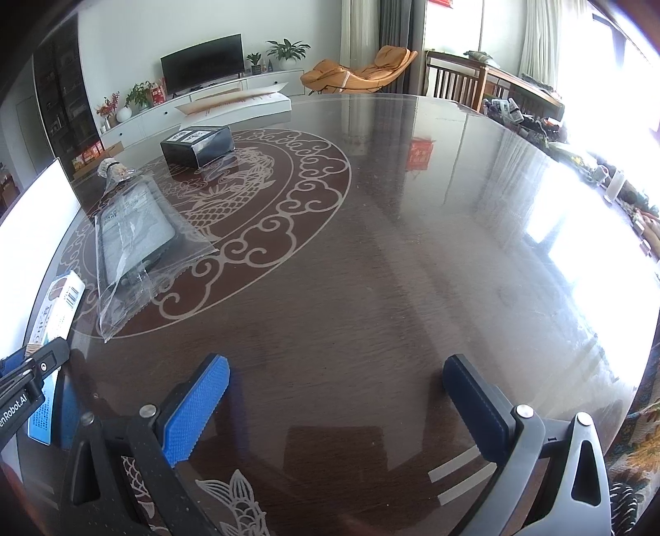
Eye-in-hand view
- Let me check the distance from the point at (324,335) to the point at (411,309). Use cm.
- About 5.0 centimetres.
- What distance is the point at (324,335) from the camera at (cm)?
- Looks like 12.8 centimetres.
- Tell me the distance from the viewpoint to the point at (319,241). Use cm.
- The camera is 16.8 centimetres from the point at (319,241).
